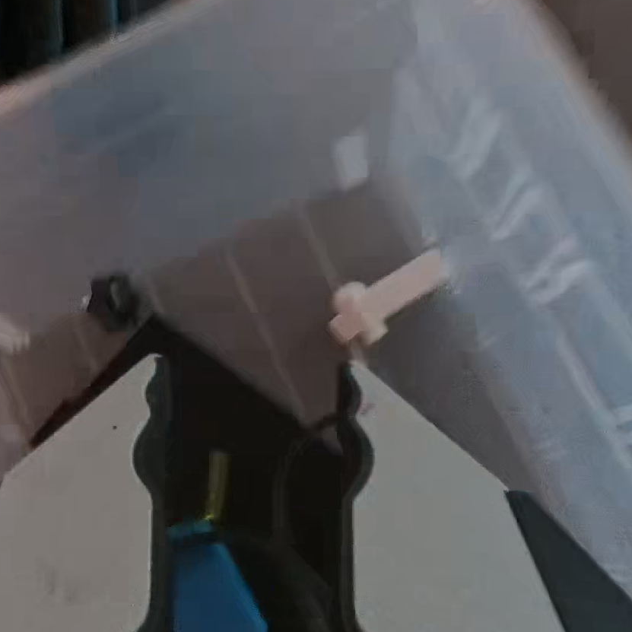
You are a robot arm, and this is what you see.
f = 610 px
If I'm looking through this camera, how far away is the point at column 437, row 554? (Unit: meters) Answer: 0.080 m
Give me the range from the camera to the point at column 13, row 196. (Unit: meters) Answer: 0.189 m
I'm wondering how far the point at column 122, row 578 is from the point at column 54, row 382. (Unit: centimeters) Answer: 19.5 cm
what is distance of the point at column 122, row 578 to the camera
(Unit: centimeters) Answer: 7.2 cm
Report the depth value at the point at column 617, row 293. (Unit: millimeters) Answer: 164 mm
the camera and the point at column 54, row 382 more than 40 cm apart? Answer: no
